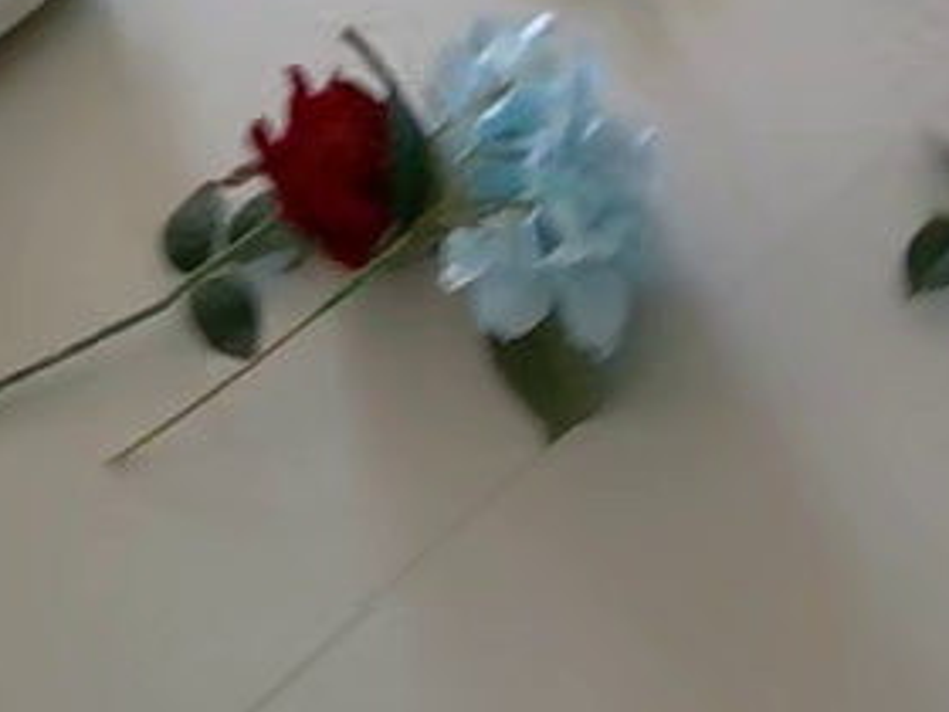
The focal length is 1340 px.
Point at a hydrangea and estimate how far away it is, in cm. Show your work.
Pixel: (543, 198)
Edges: (540, 18), (540, 323)
Size in the image = 323 - 18 = 305 px
True size ~ 12.5 cm
Depth = focal length * true size / size in the image = 1340 * 12.5 / 305 = 54.9 cm
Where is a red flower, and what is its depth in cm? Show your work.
Pixel: (333, 167)
Edges: (292, 224), (375, 96)
Size in the image = sqrt((375 - 292)**2 + (224 - 96)**2) = 153 px
True size ~ 6.9 cm
Depth = focal length * true size / size in the image = 1340 * 6.9 / 153 = 60.4 cm
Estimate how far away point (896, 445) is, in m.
0.495
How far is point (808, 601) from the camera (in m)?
0.473
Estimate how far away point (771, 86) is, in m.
0.616
